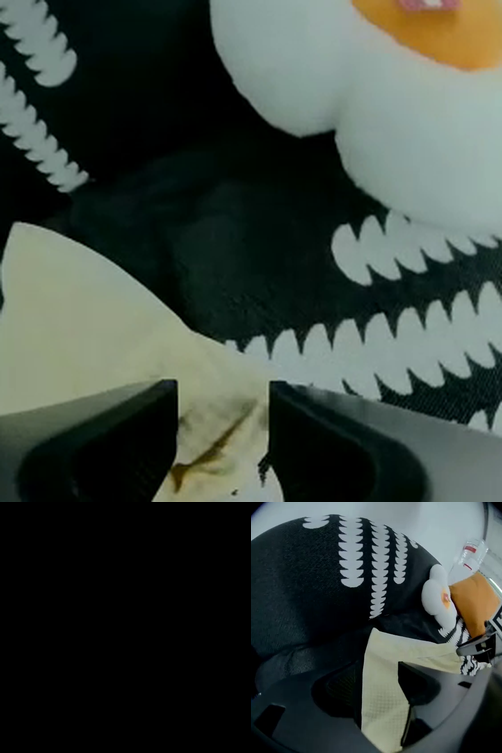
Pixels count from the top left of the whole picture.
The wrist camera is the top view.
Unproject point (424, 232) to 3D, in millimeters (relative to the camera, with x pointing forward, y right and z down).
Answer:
(156, 108, -11)

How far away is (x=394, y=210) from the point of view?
168 millimetres

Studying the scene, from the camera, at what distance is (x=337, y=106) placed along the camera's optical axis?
0.528 ft

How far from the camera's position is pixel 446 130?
0.136m

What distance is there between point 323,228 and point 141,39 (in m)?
0.211

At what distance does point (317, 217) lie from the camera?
18.2 centimetres

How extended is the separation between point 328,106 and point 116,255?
0.659 feet

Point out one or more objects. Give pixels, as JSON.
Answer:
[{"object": "shorts", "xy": [70, 314]}]

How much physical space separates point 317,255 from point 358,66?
0.402 ft

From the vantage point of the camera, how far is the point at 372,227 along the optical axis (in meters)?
0.169

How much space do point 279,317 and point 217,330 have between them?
0.038 m

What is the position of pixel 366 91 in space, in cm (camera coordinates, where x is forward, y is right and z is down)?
(14.9, 7.3, -9.8)

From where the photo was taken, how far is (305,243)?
17.7cm

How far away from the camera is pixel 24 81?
17.2 cm

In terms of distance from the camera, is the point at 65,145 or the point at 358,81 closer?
the point at 358,81

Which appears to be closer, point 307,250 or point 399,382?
point 399,382

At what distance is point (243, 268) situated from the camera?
0.175 m

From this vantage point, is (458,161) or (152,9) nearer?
(458,161)
